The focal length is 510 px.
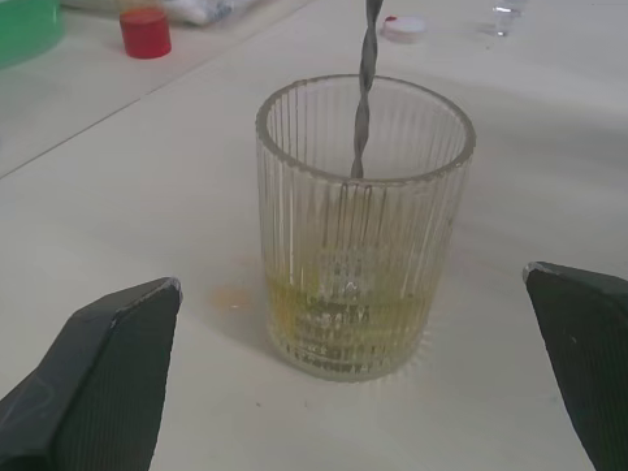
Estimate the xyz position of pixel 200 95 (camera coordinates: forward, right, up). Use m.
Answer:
(0.362, -0.080, 0.099)

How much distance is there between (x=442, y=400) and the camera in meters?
0.181

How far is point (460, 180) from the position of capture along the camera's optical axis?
168 mm

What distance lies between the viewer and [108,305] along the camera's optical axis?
0.258 feet

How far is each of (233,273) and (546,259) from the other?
14.3 centimetres

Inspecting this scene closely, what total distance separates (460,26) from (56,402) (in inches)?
19.23

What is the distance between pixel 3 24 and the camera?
36.8cm

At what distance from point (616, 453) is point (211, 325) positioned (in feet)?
0.521

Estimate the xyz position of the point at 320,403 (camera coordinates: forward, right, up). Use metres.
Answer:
(0.181, 0.002, -0.060)

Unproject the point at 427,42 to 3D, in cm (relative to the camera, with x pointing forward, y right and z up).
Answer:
(44.2, 9.8, 16.7)

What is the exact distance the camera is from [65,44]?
0.424 m

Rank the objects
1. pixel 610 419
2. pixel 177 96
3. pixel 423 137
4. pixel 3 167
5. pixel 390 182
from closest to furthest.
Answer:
pixel 610 419 < pixel 390 182 < pixel 423 137 < pixel 3 167 < pixel 177 96

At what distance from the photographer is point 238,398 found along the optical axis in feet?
0.596

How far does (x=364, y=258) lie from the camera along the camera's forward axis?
16.2cm

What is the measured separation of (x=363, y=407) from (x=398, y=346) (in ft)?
0.093

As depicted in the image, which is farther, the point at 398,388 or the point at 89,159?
the point at 89,159

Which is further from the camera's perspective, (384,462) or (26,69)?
(26,69)

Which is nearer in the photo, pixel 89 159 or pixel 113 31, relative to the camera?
pixel 89 159

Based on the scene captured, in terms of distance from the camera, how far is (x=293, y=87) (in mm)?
166

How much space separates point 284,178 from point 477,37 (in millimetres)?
371

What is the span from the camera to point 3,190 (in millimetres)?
275

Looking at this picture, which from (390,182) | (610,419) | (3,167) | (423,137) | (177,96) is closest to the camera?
(610,419)

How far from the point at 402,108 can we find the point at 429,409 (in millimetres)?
106
